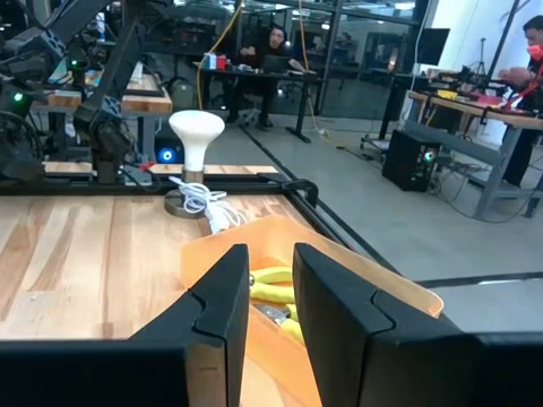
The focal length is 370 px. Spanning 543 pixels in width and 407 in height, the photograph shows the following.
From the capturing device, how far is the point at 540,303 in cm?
208.3

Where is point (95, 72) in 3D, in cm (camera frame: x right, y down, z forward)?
(-77.8, -57.8, 156.1)

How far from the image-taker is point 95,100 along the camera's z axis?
618 millimetres

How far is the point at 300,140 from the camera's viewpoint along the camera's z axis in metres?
4.566

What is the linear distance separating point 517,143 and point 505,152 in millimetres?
363

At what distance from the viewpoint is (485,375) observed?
4.0cm

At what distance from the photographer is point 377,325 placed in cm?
6.5

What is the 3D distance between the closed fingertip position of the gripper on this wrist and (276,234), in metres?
0.441

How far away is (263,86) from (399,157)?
6.211ft

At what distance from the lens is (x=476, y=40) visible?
392.6cm

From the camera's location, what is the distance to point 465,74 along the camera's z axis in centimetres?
360.9

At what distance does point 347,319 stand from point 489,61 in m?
4.639

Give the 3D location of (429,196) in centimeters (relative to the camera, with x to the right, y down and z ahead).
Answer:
(140.1, -6.7, 340.6)

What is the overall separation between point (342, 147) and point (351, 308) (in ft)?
14.991

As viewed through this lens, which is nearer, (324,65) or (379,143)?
(379,143)

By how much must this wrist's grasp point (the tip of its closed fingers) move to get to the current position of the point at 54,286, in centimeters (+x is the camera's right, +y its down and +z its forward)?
(-26.6, 8.5, 32.0)

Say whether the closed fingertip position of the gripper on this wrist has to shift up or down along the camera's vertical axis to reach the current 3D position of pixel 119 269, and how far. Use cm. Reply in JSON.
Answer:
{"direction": "down", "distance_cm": 7.2}

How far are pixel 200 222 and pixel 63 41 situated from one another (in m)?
0.358

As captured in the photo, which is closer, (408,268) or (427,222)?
(408,268)

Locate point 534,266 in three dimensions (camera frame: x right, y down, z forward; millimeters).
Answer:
(1670, 400, 2474)

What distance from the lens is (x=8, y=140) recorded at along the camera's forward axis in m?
0.512

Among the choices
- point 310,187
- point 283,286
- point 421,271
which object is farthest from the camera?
point 421,271

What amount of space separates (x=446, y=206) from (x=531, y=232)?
60.9 cm

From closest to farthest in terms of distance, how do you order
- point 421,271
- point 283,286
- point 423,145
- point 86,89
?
point 283,286, point 86,89, point 421,271, point 423,145

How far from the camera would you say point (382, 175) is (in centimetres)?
372.0

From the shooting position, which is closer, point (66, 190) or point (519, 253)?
point (66, 190)

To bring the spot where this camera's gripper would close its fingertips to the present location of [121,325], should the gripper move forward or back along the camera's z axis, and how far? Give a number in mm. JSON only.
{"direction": "forward", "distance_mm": 284}
